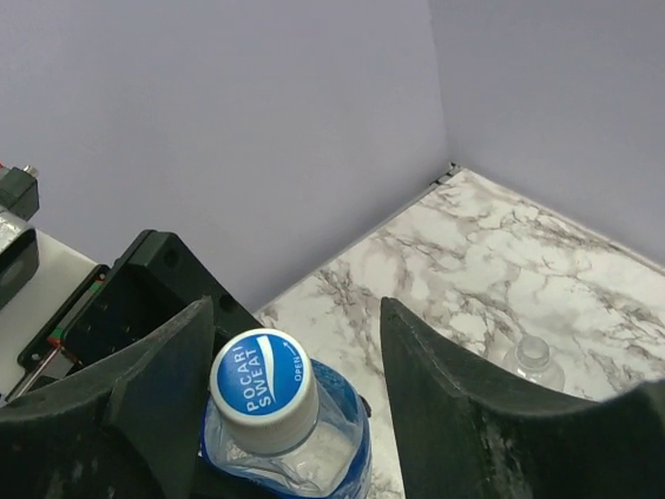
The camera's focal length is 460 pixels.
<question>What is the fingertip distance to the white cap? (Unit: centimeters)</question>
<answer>3cm</answer>
